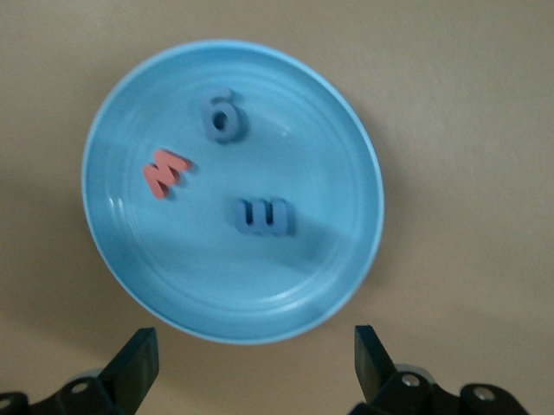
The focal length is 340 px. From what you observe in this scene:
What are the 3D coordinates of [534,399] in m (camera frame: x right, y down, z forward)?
(0.183, 0.137, 0.239)

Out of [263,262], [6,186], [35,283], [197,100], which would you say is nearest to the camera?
[197,100]

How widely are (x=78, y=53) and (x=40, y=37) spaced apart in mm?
29

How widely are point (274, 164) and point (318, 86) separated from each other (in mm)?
58

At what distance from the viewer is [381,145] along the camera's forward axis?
21.0cm

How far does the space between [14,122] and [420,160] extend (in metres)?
0.289

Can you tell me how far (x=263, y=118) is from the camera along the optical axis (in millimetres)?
214

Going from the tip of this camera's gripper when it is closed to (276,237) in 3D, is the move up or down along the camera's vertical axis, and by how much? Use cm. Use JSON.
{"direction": "up", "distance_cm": 4.0}

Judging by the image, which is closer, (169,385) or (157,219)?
(157,219)

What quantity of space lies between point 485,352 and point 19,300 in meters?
0.378

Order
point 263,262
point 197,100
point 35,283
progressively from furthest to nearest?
point 35,283 → point 263,262 → point 197,100

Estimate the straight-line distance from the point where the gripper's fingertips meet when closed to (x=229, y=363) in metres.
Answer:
0.132

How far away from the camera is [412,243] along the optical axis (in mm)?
223

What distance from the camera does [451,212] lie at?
0.214 m

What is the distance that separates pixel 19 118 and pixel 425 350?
343mm

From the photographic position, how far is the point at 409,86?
0.652 feet

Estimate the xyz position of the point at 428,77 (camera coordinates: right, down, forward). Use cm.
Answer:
(8.8, -7.8, 19.6)

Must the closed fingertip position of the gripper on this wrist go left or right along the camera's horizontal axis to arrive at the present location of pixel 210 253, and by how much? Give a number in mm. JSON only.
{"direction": "left", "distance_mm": 39}

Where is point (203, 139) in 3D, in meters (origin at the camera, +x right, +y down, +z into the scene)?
(-0.050, -0.046, 0.223)

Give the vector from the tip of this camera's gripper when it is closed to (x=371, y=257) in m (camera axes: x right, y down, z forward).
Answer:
(0.067, -0.030, 0.039)

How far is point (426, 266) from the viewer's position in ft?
0.741

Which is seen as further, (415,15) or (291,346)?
(291,346)

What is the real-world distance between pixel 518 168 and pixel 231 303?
8.22 inches

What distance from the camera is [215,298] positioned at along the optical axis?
0.818ft

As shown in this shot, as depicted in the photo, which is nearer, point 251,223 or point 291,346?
point 251,223

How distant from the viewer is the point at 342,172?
0.696 ft

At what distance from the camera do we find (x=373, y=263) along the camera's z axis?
231 mm
